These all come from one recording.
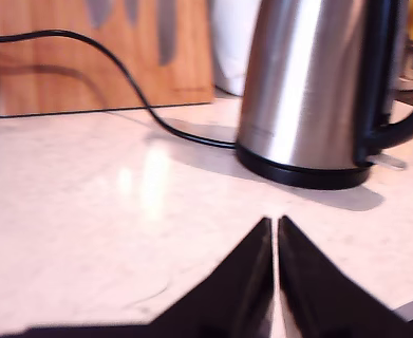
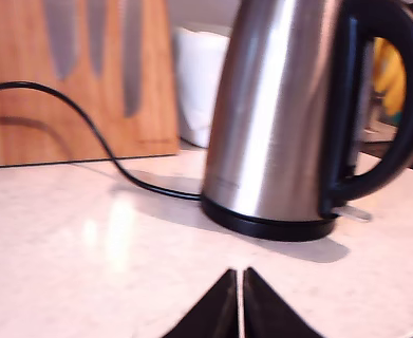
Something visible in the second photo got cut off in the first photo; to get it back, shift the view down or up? up
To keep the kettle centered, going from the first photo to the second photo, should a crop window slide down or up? down
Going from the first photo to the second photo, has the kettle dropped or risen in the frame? dropped
